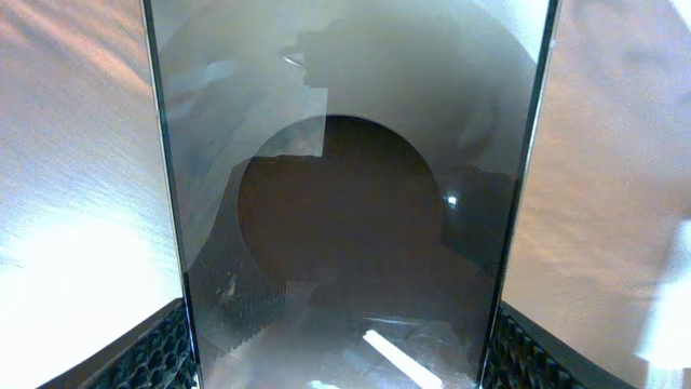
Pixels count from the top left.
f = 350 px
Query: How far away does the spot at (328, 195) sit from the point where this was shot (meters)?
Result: 0.077 meters from the camera.
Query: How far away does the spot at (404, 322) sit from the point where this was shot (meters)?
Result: 0.086 meters from the camera.
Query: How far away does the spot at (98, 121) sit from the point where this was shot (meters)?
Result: 0.188 meters from the camera.
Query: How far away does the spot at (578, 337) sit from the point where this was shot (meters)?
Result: 0.391 meters from the camera.
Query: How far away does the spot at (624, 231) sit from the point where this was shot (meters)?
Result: 0.405 meters from the camera.
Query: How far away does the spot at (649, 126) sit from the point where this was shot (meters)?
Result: 0.402 meters from the camera.
